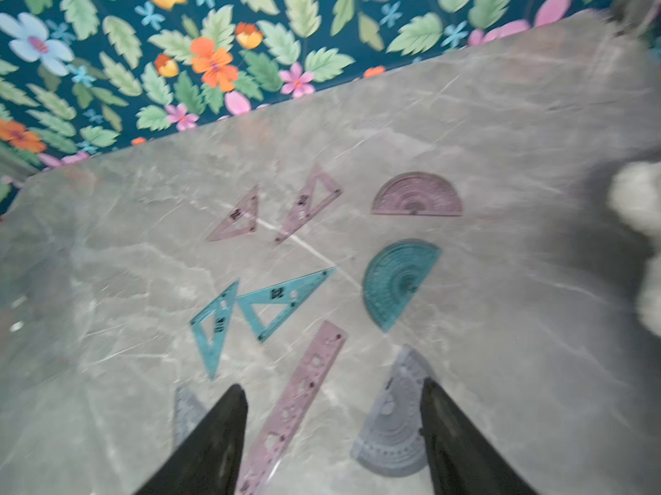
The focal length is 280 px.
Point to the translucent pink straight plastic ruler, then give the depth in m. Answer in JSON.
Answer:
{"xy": [293, 407], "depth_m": 0.270}

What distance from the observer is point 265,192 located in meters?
0.403

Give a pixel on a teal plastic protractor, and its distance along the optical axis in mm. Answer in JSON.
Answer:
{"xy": [397, 279], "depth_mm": 294}

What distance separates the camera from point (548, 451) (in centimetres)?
20.9

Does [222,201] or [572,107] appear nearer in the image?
[572,107]

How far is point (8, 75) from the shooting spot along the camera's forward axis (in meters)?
0.469

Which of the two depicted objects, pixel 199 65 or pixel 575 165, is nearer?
pixel 575 165

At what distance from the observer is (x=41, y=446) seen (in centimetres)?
33.4

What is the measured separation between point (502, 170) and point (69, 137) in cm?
80.9

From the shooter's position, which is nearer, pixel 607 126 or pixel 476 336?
pixel 476 336

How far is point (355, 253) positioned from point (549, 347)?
18.8cm

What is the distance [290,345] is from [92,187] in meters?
0.545

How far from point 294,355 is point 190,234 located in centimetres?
24.4

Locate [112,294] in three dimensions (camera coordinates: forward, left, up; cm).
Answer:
(40.5, 32.3, -6.4)

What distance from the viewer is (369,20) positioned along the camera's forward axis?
382 millimetres

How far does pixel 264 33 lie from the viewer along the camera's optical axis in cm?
39.8

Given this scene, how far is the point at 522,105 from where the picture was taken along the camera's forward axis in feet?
1.115

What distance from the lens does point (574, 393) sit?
218mm

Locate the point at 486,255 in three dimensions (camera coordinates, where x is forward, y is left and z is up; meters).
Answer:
(0.279, -0.154, -0.007)

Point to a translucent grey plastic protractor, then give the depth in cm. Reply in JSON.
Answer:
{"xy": [393, 432], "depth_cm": 24.0}
